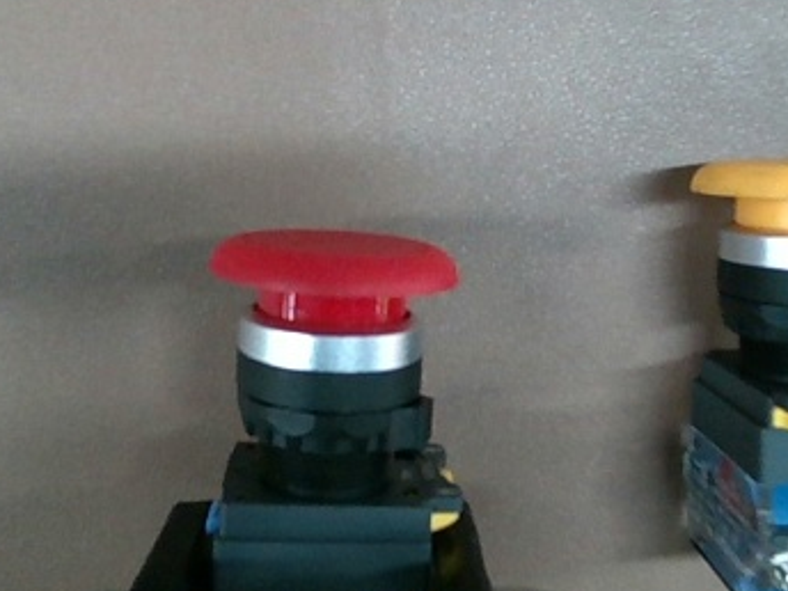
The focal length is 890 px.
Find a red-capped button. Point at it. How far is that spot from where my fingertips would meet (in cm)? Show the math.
Where the fingertips would meet: at (320, 548), depth ~ 16.4 cm
Red-capped button: at (324, 280), depth ~ 13.0 cm
Ahead = object depth - fingertip depth = 13.0 - 16.4 = -3.4 cm
Right of the fingertips ~ 0.3 cm
Down from the fingertips ~ -5.2 cm
Straight-line distance = sqrt(ahead**2 + right**2 + down**2) = sqrt((-3.4)**2 + 0.3**2 + (-5.2)**2) = 6.2 cm
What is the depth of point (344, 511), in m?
0.133
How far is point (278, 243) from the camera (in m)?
0.141
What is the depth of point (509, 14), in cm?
16.4
